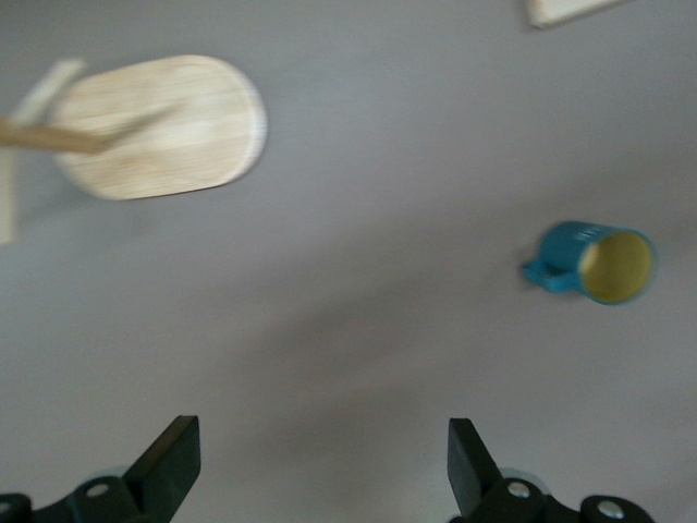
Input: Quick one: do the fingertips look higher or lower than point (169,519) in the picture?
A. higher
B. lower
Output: A
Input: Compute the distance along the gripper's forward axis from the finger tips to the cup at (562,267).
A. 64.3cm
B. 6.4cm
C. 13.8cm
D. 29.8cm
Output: D
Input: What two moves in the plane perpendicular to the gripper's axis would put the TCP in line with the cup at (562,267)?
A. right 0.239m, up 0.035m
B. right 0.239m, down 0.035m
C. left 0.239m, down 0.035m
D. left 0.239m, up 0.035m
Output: A
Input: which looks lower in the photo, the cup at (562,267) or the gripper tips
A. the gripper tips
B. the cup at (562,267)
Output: A
